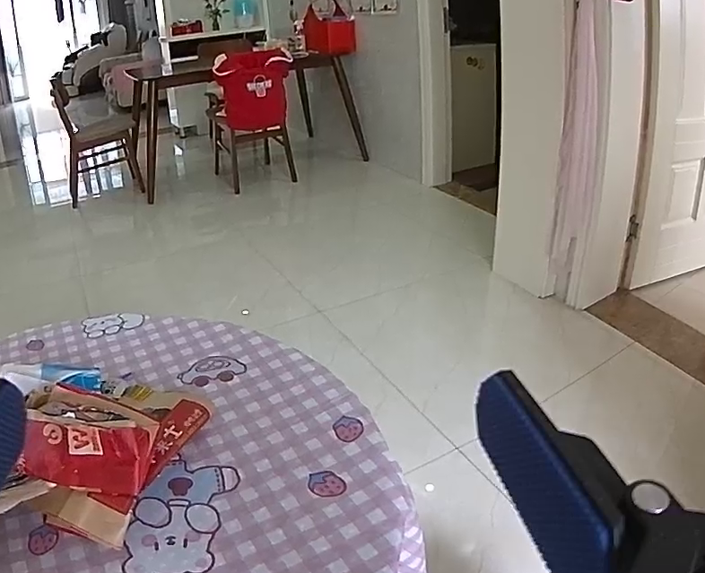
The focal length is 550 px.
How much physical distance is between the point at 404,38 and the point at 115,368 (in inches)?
108.27

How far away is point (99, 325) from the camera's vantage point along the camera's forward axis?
2.002 feet

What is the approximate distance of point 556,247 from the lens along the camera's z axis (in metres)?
1.864

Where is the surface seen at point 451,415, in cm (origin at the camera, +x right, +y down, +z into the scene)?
(27.6, 35.0, 146.7)

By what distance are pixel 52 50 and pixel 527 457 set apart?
18.326 ft

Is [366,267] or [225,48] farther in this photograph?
[225,48]

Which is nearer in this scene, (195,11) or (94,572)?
(94,572)

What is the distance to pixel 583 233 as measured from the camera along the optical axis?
179.5 cm

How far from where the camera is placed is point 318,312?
6.339 feet

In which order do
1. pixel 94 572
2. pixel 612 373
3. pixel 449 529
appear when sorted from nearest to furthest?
1. pixel 94 572
2. pixel 449 529
3. pixel 612 373

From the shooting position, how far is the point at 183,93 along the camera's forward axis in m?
4.130

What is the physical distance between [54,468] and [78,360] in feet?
0.735

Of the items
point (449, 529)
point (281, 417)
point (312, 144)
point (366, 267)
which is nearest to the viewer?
point (281, 417)

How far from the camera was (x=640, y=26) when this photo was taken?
1519mm

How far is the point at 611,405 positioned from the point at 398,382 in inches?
25.21

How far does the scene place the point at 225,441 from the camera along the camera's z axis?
456mm

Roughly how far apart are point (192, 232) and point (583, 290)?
1769 millimetres

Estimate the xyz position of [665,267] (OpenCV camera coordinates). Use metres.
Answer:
(1.309, -0.041, 2.038)

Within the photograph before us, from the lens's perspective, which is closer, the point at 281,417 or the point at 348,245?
the point at 281,417

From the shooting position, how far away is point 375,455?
1.463 ft

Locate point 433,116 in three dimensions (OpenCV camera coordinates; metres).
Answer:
(0.462, -0.908, 2.897)

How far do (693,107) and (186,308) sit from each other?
206.5 cm

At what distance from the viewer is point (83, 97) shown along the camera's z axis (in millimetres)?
4488
